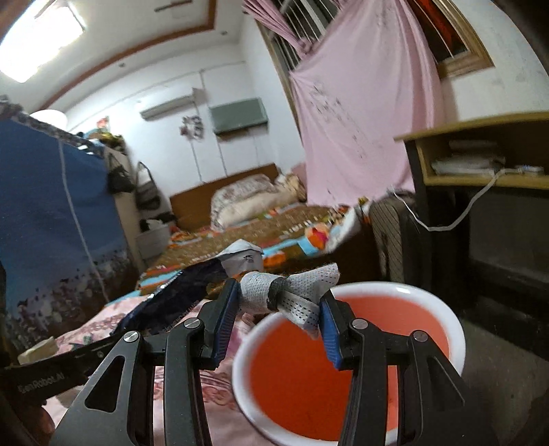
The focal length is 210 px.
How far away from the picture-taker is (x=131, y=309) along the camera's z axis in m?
0.321

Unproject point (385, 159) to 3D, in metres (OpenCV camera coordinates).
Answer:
(0.604, -0.371, 0.965)

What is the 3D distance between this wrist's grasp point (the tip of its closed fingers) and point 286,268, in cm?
58.9

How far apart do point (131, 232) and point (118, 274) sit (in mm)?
739

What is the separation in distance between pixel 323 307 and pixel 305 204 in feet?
5.965

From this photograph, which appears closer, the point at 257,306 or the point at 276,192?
the point at 257,306

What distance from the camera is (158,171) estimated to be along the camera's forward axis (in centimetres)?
237.3

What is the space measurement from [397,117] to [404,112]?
6.0 centimetres

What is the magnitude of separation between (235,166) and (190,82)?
4.811ft

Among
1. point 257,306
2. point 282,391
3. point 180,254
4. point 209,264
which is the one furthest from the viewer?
point 180,254

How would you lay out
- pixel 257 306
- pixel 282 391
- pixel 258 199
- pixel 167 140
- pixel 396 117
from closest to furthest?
pixel 257 306, pixel 282 391, pixel 396 117, pixel 258 199, pixel 167 140

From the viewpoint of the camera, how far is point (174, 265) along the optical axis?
108.4 cm

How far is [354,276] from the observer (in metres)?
0.774

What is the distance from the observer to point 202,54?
2233 mm

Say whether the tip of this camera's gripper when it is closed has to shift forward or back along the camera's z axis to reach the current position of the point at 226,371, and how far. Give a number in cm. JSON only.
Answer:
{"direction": "forward", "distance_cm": 6.3}

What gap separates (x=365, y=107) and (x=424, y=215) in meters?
0.790

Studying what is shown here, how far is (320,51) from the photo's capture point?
105.7 cm

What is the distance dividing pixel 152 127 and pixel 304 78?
6.742ft

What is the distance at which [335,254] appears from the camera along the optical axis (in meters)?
0.733

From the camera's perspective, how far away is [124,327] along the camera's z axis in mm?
118

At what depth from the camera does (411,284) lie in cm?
62.1

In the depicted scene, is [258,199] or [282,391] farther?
[258,199]

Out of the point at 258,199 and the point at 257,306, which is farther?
the point at 258,199

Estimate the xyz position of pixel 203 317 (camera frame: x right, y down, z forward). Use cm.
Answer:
(-3.0, 3.8, 8.3)

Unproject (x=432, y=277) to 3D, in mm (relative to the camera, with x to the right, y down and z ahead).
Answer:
(528, 160, 535)

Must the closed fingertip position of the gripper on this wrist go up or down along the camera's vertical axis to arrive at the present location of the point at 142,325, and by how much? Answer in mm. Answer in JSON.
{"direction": "down", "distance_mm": 35}

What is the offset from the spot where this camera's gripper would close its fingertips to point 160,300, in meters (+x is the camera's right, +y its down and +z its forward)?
(-0.084, 0.016, 0.005)
